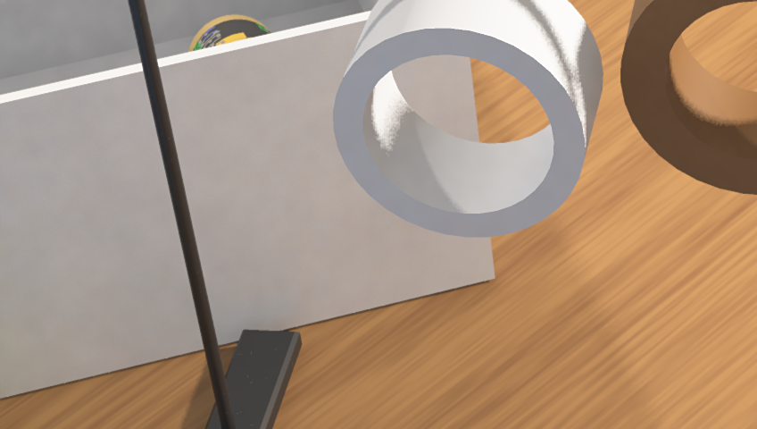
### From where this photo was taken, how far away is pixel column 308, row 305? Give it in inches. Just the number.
45.3

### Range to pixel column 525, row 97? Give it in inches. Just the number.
51.2

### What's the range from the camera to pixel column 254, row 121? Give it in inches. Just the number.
42.5

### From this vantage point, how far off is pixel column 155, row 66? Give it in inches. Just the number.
37.5

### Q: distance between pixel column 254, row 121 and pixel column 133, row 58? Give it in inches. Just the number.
12.3

